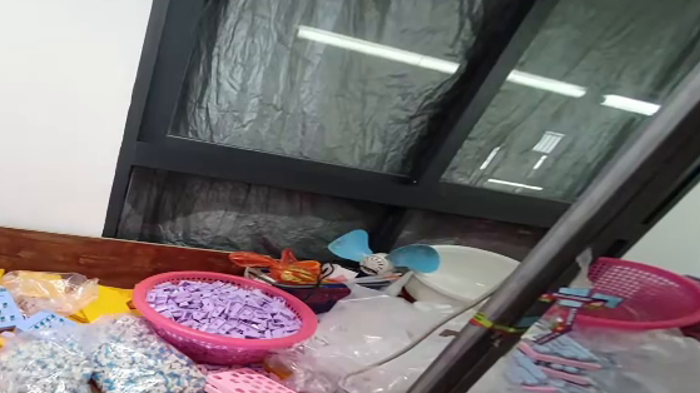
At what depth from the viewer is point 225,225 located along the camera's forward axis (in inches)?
42.38

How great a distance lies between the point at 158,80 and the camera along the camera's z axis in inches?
33.07

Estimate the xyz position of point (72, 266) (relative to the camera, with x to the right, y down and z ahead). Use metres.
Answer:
(-0.573, 0.168, 0.774)

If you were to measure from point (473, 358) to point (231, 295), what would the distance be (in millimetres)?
406

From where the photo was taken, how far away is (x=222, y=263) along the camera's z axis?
976 mm

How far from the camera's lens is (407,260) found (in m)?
1.084

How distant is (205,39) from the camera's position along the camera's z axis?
1.035 metres

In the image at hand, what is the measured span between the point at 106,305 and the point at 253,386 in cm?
37.2

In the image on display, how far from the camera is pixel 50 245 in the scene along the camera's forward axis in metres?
0.728

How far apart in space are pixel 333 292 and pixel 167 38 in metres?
0.762

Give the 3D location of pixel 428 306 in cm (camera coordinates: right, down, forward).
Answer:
(18.8, 33.4, 109.5)

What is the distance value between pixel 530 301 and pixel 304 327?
0.995 ft

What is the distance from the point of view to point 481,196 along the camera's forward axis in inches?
55.86

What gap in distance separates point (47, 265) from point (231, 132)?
24.01 inches

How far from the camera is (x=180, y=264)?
91.2 cm

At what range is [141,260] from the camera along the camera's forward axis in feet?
2.849

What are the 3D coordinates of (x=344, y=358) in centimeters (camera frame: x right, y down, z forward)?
(1.8, 31.1, 62.8)
